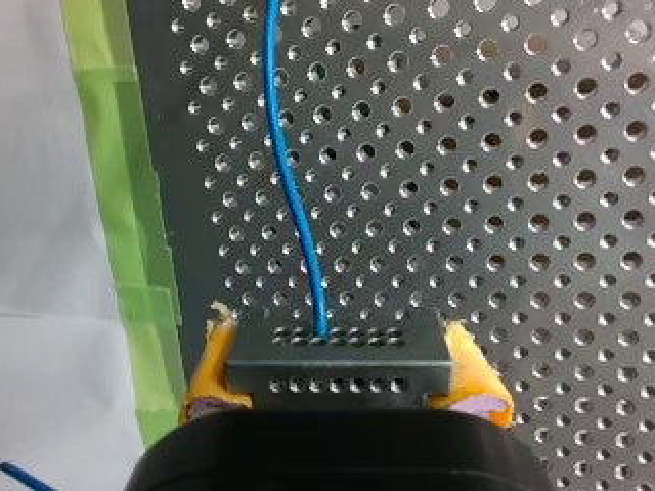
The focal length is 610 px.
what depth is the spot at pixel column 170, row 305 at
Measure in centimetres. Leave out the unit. 37.7
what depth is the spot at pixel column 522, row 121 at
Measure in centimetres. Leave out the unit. 28.1
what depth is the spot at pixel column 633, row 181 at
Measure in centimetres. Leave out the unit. 27.8
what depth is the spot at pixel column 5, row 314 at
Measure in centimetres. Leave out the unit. 43.7
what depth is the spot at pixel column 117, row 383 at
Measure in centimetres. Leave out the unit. 41.5
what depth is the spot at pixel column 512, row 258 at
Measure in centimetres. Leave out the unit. 30.4
